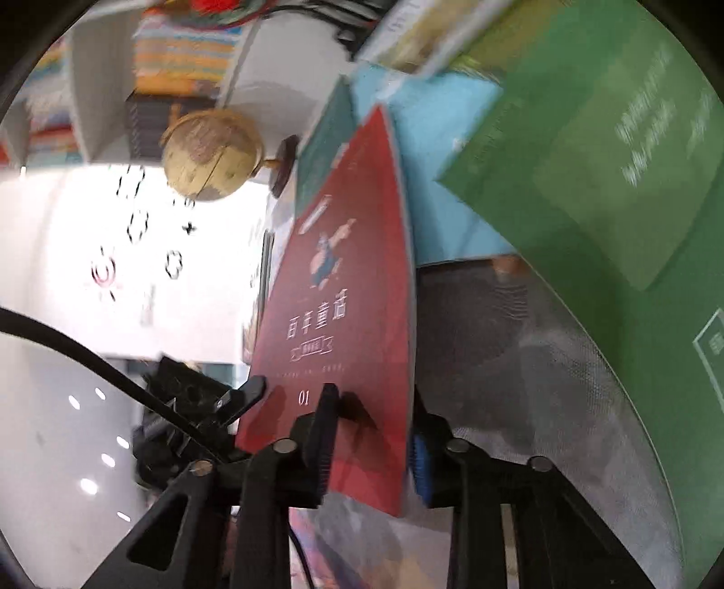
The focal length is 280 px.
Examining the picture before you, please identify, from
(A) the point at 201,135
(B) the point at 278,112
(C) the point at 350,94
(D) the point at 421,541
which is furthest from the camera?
(B) the point at 278,112

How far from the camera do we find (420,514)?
0.122m

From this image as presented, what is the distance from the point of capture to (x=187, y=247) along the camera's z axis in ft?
4.881

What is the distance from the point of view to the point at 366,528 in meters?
0.159

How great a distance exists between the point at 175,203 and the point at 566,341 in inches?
82.26

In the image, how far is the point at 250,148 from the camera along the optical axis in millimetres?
397

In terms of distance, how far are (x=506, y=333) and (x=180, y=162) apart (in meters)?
0.508

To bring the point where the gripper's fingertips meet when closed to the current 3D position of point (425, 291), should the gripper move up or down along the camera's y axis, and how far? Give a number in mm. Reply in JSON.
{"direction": "up", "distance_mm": 51}

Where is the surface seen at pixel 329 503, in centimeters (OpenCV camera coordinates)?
(-3.1, 16.0, 20.6)

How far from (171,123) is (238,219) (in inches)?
53.87

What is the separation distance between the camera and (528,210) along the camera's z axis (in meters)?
0.073

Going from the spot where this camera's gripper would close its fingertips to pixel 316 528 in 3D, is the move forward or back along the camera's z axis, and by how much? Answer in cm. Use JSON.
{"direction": "forward", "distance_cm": 9.6}

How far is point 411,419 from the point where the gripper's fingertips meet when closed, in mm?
39

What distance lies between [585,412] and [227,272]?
183.4 cm

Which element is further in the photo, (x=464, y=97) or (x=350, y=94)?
(x=350, y=94)

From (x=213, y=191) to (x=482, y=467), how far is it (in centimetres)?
53.0

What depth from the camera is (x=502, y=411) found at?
95mm

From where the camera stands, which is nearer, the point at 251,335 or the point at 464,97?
the point at 464,97

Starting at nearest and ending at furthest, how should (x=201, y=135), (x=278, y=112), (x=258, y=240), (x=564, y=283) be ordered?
(x=564, y=283) → (x=201, y=135) → (x=278, y=112) → (x=258, y=240)

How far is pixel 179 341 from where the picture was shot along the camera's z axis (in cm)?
140.7

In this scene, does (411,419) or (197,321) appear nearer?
(411,419)

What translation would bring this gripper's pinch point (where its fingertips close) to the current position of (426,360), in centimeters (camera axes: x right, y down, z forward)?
(2.8, -1.7, 0.4)

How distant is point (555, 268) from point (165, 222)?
79.53 inches

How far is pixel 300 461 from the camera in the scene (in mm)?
74

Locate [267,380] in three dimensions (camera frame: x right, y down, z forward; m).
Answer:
(-0.069, 0.043, 0.187)

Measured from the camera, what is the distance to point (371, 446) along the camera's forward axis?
104 mm

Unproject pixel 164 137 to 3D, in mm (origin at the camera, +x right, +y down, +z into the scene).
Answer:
(-366, -332, 325)
